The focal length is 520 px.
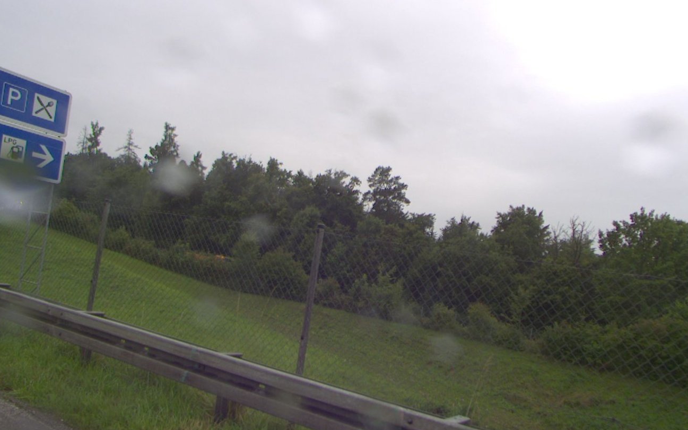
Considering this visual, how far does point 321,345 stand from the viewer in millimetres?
40312

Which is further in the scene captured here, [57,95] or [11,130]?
[57,95]

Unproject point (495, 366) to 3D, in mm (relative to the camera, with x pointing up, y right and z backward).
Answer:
(-10616, 11070, -37284)

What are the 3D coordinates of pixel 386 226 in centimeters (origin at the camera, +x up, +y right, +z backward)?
(-167, 596, -7254)

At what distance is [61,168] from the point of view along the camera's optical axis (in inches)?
607

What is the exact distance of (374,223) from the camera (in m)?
73.9

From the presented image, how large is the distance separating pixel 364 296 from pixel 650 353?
2284cm

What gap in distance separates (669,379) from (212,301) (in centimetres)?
3784

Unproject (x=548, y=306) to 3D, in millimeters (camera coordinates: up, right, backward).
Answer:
(-9746, 22537, -56975)

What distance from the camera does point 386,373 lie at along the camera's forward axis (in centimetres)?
3583

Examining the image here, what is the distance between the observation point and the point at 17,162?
47.4 feet

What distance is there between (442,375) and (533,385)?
6.18 metres

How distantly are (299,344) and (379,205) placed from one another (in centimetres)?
4248

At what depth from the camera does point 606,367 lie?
35.3 metres

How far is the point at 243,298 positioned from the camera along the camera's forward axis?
174 ft

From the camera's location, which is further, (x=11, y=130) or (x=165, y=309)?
(x=165, y=309)

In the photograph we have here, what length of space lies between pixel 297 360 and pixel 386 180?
49.3 meters

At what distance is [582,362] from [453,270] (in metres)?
24.9

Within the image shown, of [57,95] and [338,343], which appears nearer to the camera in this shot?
[57,95]

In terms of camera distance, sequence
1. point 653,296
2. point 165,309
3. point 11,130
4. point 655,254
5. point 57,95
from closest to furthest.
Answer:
point 11,130
point 57,95
point 165,309
point 653,296
point 655,254

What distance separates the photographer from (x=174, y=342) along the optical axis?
3539 centimetres

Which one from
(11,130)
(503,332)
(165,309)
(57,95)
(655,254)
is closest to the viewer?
(11,130)

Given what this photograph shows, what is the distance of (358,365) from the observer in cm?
3634
